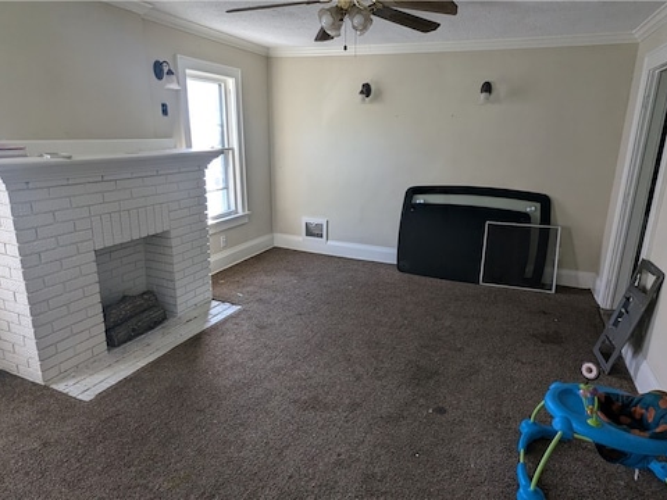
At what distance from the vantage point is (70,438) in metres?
1.99

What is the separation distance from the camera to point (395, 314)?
3.36m

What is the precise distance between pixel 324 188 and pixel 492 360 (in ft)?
9.11

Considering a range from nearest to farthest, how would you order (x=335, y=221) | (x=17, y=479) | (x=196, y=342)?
(x=17, y=479) → (x=196, y=342) → (x=335, y=221)

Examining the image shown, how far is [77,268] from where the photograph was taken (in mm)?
2464

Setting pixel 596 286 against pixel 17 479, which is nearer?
pixel 17 479

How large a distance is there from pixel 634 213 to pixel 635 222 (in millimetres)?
85

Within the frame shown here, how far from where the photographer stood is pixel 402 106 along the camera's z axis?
421cm

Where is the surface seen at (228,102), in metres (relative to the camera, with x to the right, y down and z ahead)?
(-1.06, -1.50, 4.22)

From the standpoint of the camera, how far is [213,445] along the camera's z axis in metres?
1.96

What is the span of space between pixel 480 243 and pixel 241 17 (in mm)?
2868

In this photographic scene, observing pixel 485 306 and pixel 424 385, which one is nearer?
pixel 424 385

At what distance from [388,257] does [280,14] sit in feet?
8.60

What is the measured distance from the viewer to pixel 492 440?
2000mm

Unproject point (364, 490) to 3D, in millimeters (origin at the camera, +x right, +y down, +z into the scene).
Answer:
(130, 1001, 1727)

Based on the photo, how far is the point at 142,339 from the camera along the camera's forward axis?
291cm

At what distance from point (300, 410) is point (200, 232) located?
177cm

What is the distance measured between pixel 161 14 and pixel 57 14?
2.71 feet

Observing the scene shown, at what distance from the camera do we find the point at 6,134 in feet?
7.60

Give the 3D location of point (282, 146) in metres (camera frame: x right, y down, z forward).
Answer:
(-0.59, -1.21, 4.85)

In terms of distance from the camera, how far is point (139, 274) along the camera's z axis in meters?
3.22

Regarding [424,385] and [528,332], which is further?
[528,332]

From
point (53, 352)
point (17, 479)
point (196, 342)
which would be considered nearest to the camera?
point (17, 479)
